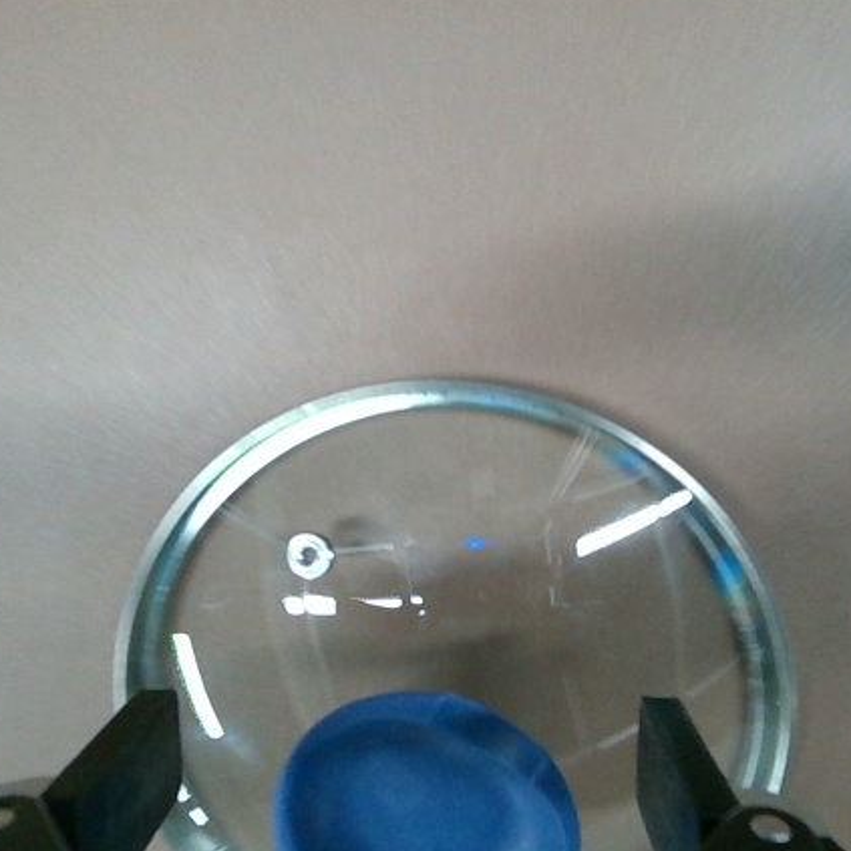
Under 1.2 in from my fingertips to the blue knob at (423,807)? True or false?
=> True
